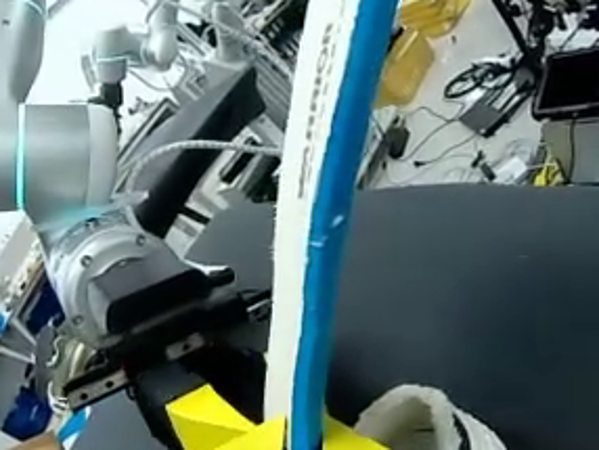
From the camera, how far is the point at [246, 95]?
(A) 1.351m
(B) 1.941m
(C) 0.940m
A
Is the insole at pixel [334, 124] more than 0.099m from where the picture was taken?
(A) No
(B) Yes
A
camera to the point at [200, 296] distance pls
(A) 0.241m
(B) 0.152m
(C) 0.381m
A
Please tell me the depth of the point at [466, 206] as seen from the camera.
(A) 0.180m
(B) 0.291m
B
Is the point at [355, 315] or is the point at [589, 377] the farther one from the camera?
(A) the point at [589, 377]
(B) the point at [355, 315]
B
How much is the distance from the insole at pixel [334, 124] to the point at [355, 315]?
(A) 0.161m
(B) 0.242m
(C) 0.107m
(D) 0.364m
B
